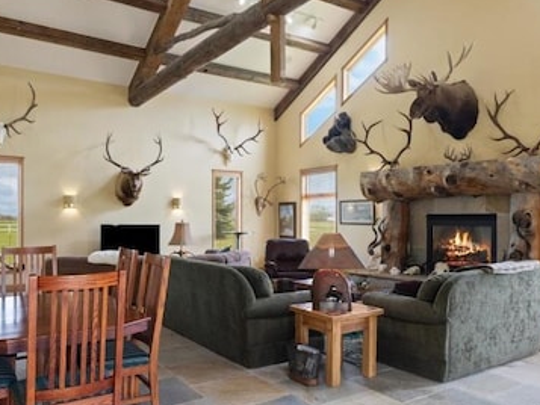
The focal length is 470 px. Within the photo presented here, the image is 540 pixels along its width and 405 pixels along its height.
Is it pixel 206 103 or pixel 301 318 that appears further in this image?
pixel 206 103

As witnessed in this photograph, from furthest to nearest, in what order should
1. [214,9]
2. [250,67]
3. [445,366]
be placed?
1. [250,67]
2. [214,9]
3. [445,366]

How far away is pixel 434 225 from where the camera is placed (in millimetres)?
7621

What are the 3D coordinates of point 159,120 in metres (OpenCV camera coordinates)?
(-2.31, -1.71, 9.90)

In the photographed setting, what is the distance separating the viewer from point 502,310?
163 inches

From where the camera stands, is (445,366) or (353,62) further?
(353,62)

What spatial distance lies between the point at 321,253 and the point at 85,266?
16.0 feet

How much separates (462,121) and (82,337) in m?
6.43

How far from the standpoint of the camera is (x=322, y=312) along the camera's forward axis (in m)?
3.89

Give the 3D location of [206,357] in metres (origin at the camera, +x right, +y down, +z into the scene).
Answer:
(-0.62, 1.51, 4.53)

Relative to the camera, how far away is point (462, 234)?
23.9 feet

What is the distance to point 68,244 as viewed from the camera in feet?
28.9

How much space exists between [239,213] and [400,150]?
4.12 m

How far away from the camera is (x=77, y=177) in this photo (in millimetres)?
8976

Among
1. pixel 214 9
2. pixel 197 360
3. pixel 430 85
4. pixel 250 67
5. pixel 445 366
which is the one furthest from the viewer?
pixel 250 67

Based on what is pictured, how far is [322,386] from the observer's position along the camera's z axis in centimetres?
375

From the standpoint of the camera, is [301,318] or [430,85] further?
[430,85]

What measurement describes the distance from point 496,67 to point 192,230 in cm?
648

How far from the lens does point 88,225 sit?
9065 mm

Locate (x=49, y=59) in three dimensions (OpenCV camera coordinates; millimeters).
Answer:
(-3976, -2561, 8573)

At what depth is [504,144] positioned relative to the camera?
269 inches

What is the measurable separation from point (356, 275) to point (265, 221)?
3944mm

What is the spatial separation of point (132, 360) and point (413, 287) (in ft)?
11.2
